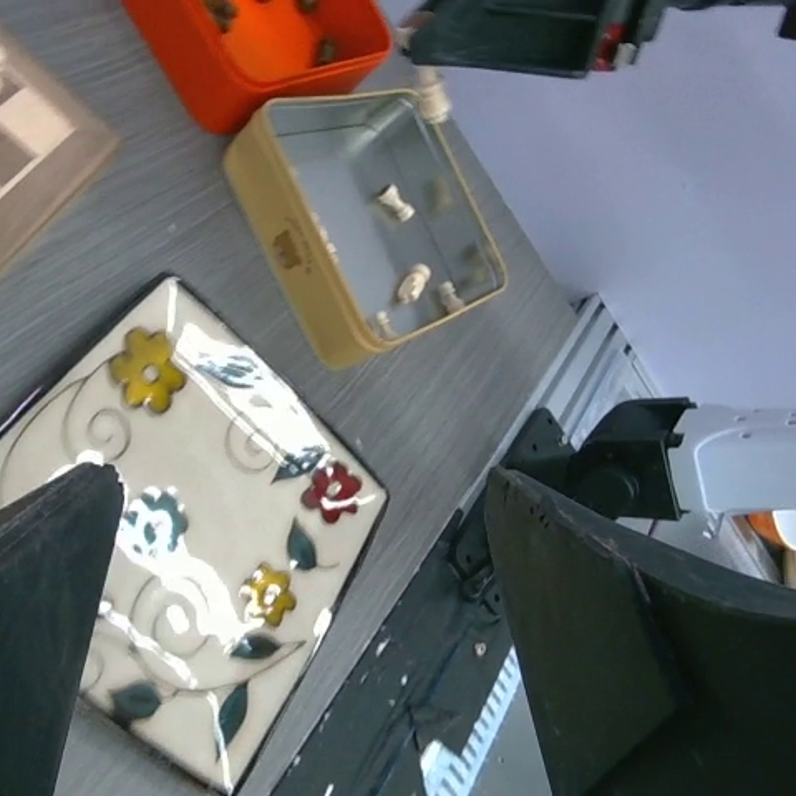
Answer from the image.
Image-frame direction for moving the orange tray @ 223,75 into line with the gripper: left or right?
right

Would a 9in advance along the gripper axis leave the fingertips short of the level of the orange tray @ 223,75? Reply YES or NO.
YES

